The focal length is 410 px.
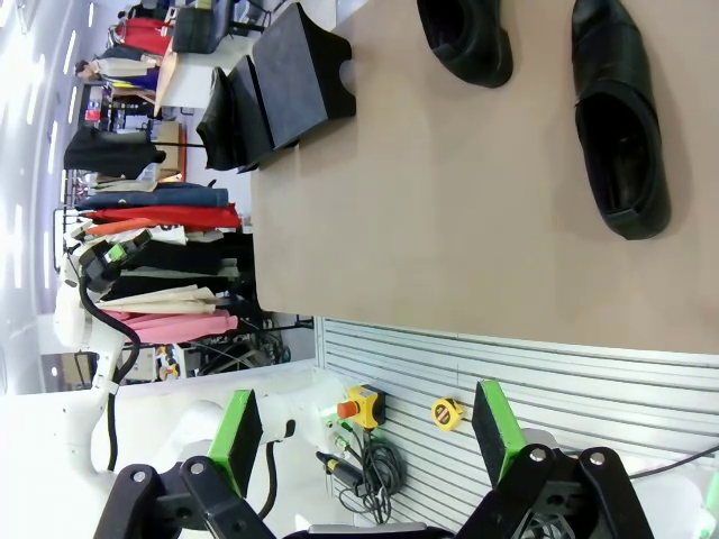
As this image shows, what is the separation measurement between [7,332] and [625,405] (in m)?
5.830

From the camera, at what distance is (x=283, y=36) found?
67.9 cm

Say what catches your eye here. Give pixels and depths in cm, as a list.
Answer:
- yellow tape measure (446, 412): 72.3 cm

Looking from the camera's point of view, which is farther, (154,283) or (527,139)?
(154,283)

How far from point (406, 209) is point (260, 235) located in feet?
1.890

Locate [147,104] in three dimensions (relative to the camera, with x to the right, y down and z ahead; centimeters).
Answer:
(-288.9, -234.4, 473.5)

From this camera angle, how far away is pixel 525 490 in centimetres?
8.4

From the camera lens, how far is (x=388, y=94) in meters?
0.622

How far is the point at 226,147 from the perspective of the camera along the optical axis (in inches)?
36.83

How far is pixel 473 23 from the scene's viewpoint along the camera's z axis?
0.382 m

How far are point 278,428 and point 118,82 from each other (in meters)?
4.552

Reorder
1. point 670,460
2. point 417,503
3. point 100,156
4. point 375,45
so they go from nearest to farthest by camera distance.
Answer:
point 670,460
point 375,45
point 417,503
point 100,156

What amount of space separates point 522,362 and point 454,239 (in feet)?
0.783

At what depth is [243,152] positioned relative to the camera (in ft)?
3.141

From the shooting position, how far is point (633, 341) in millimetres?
347

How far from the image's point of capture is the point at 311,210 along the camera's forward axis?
2.770ft

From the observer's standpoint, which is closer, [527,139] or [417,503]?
[527,139]

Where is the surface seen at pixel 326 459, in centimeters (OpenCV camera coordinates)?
(-9.4, 53.1, 109.9)
